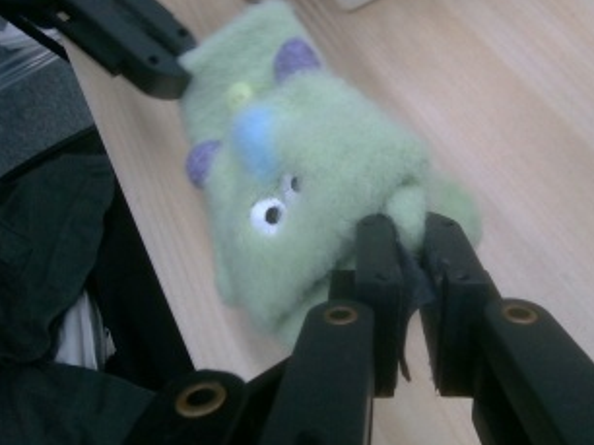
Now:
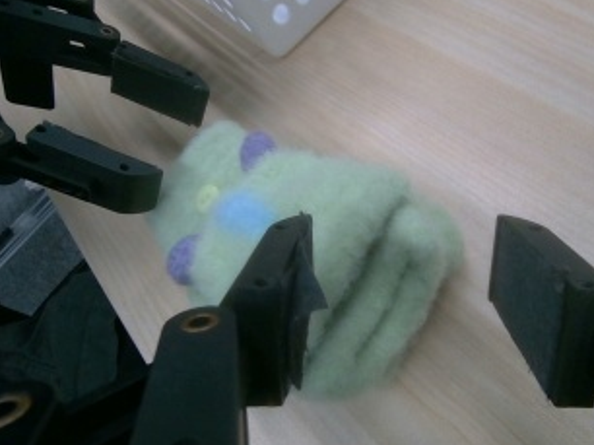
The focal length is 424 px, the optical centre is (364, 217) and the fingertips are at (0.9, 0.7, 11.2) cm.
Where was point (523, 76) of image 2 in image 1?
[567, 105]
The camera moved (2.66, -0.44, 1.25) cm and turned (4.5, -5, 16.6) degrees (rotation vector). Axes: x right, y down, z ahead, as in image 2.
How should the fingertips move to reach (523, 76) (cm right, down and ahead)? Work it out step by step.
In image 1: (567, 105)
Lens distortion: small
With the camera's turn undone = (567, 105) rotated by (-4.5, 5, -16.6) degrees = (571, 76)
Disparity in x = 571 - 523 = 48 px
Pixels from centre = 571 - 364 = 207 px
Depth = (focal length · move right - pixels from centre · move ahead) / disparity = (424 · 2.66 - 207 · 1.25) / 48 = (1127.84 - 258.75) / 48 = 869.09 / 48 = 18.1 cm
Right of the camera = (x - centre x) · depth / focal length = (523 - 364) · 18.1 / 424 = 6.8 cm
Down from the camera = (y - centre y) · depth / focal length = (76 - 217) · 18.1 / 424 = -6.0 cm
From the fingertips = (right, down, depth) - fingertips = (6.8, -6.0, 18.1) - (0.9, 0.7, 11.2) = (5.9, -6.7, 6.9) cm
Between the fingers? no
